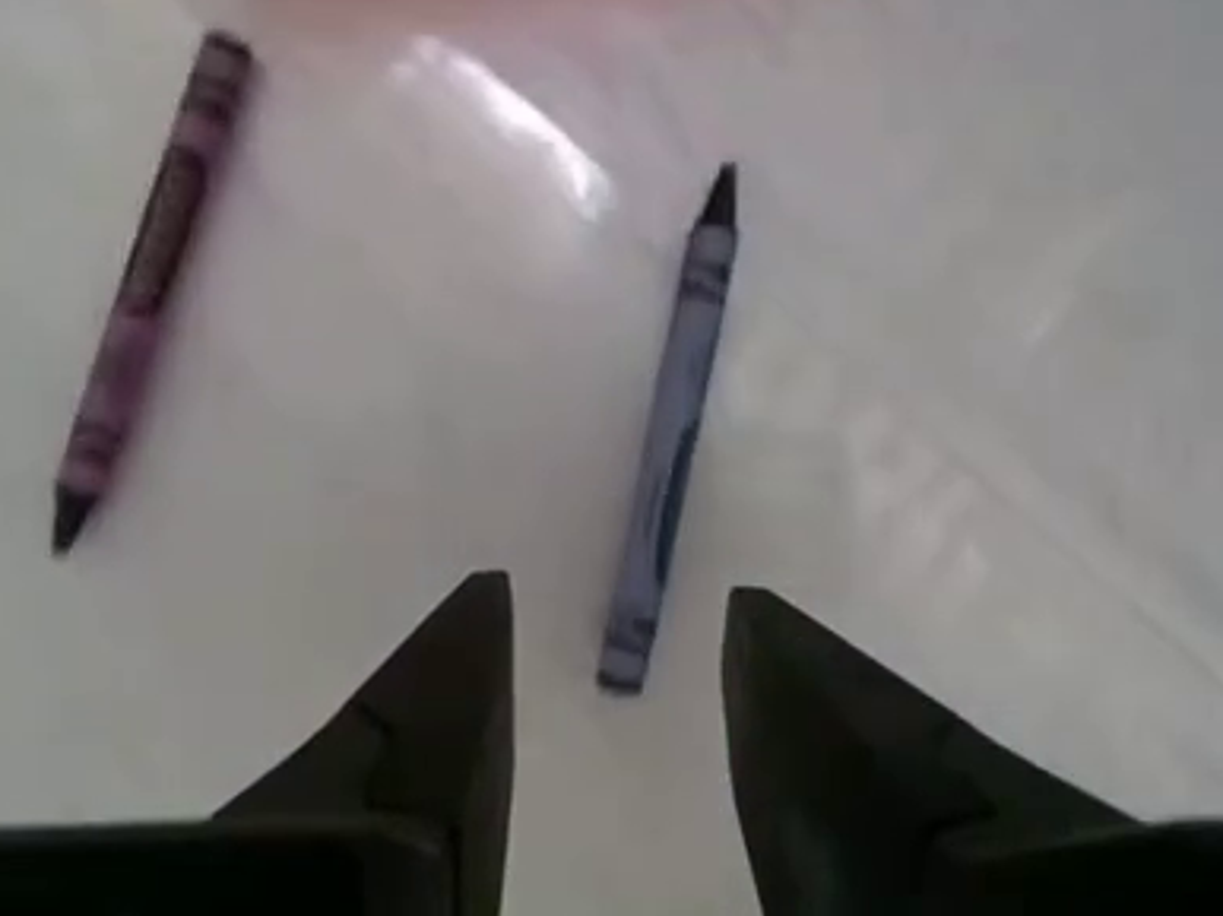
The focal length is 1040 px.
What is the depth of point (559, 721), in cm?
17.6
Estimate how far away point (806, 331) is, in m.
0.171
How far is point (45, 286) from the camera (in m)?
0.178
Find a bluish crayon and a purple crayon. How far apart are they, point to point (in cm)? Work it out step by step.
Bluish crayon: pixel (666, 426), depth: about 17.0 cm
Purple crayon: pixel (150, 280), depth: about 17.1 cm
Difference across the image: about 8.9 cm
Depth difference = 17.1 - 17.0 = 0.1 cm
Straight-line distance = sqrt(difference across the image^2 + depth difference^2) = sqrt(8.9^2 + 0.1^2) = 8.9 cm
